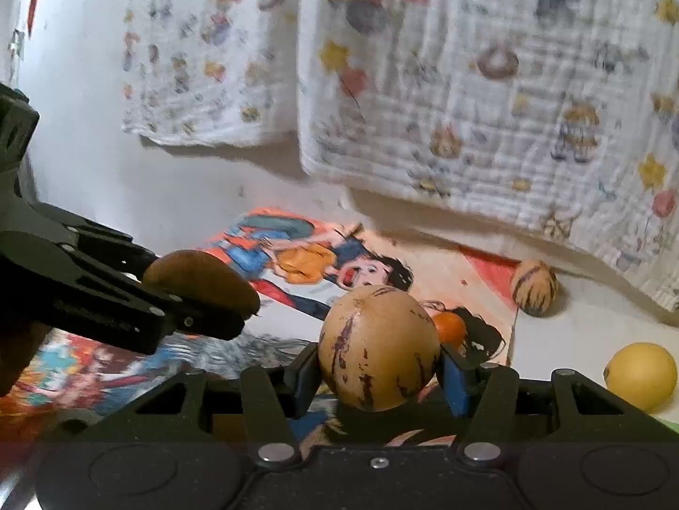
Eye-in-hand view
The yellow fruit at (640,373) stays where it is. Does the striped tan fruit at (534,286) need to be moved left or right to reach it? Right
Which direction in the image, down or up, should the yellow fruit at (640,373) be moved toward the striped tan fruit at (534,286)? Up
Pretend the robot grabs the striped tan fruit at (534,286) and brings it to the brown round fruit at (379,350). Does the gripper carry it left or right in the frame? Left
